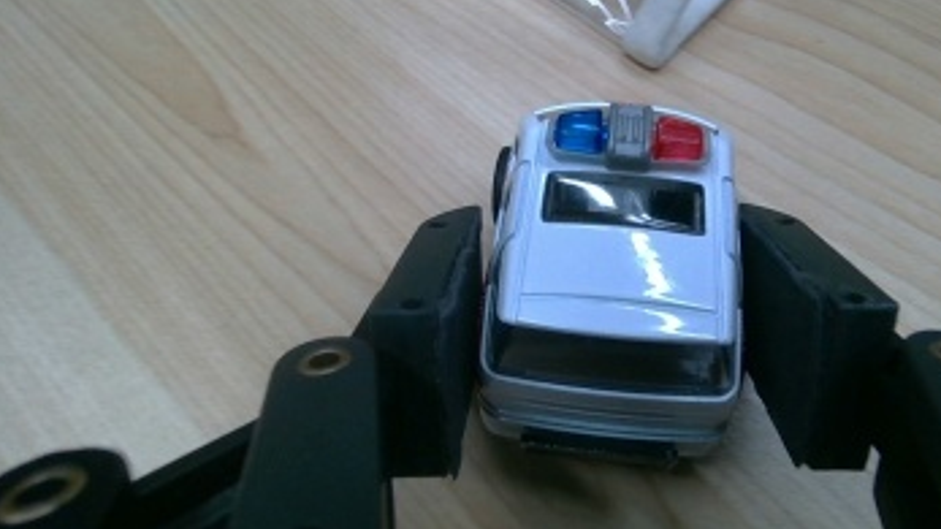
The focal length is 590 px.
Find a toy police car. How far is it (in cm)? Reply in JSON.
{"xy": [611, 324], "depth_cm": 7.3}
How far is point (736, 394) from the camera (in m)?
0.074
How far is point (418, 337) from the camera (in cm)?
6.7
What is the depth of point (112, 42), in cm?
14.1
